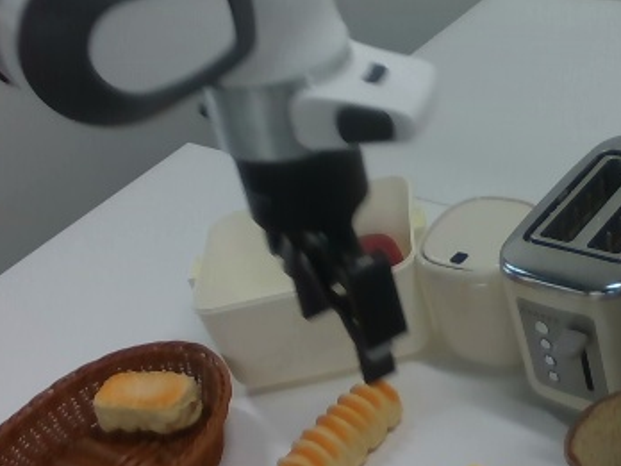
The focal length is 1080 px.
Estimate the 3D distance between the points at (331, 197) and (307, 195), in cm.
1.4
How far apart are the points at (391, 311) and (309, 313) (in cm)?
12.9
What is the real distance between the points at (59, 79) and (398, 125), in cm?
17.4
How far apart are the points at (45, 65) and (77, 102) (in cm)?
2.2
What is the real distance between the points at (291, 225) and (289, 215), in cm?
0.7
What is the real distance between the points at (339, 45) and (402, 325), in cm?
16.9
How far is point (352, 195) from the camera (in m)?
0.635
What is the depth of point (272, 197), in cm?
61.8
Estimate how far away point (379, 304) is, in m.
0.629
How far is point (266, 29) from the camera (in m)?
0.557
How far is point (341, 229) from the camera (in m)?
0.636
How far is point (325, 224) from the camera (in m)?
0.629
